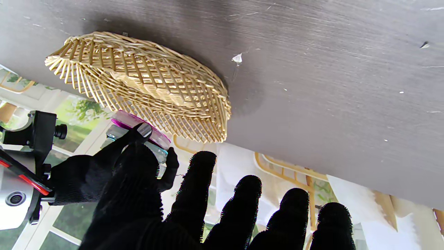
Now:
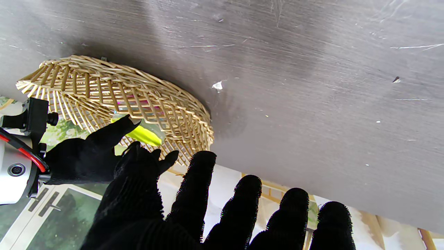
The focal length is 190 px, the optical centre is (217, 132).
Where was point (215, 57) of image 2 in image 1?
[236, 28]
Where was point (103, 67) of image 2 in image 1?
[125, 42]
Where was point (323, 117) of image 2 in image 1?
[343, 89]
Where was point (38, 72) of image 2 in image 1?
[64, 48]
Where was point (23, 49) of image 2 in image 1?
[46, 27]
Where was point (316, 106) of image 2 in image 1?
[338, 77]
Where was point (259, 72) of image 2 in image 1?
[281, 42]
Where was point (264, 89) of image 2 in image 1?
[284, 60]
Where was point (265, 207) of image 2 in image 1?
[278, 185]
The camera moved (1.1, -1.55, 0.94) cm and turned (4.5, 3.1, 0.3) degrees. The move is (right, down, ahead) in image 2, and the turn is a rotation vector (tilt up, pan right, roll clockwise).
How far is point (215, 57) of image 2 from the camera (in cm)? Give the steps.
Match in image 1: (236, 28)
Lens distortion: small
Without the rotation = (236, 28) rotated by (-4.5, -3.1, -0.3) degrees = (225, 47)
Disparity in x = 225 - 215 = 10 px
Pixels from centre = 225 - 217 = 8 px
Depth = (focal length · move right - pixels from centre · move ahead) / disparity = (190 · 1.1 - 8 · 0.94) / 10 = (209 - 7.52) / 10 = 201.48 / 10 = 20.1 cm
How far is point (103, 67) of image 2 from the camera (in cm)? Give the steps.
Match in image 1: (125, 42)
Lens distortion: small
Without the rotation = (125, 42) rotated by (-4.5, -3.1, -0.3) degrees = (115, 58)
Disparity in x = 115 - 103 = 12 px
Pixels from centre = 115 - 217 = -102 px
Depth = (focal length · move right - pixels from centre · move ahead) / disparity = (190 · 1.1 - (-102) · 0.94) / 12 = (209 - (-95.88)) / 12 = 304.88 / 12 = 25.4 cm
